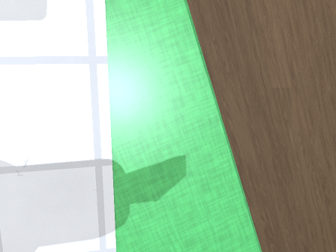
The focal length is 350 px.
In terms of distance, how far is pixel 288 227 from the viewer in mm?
1325

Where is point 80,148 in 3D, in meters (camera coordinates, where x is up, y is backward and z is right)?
(-0.012, -0.191, -0.047)

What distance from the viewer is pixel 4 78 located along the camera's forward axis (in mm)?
175

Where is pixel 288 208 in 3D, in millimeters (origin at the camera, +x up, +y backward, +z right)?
(-309, -1308, 456)

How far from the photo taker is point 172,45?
193 millimetres

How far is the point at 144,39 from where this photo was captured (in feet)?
0.619

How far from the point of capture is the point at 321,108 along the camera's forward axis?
4.116 ft

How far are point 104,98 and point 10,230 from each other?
88 mm

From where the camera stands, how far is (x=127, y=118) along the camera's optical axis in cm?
19.4

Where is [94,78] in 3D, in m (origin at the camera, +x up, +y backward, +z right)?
(0.025, -0.185, -0.038)

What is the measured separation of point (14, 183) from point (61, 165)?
0.026 meters

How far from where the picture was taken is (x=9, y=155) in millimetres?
182

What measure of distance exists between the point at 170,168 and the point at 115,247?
2.26 inches

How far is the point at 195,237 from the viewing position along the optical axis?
220mm

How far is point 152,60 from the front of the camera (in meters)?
0.192
